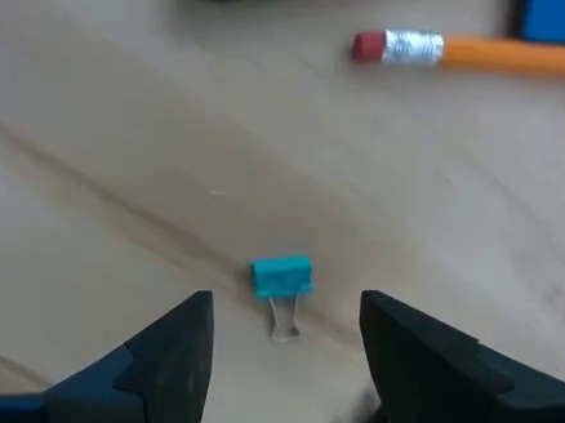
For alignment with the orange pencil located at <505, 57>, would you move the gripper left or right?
right
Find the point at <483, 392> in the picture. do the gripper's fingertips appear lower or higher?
higher
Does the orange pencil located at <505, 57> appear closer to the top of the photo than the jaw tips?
yes
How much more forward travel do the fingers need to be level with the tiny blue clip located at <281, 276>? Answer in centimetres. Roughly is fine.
1 centimetre
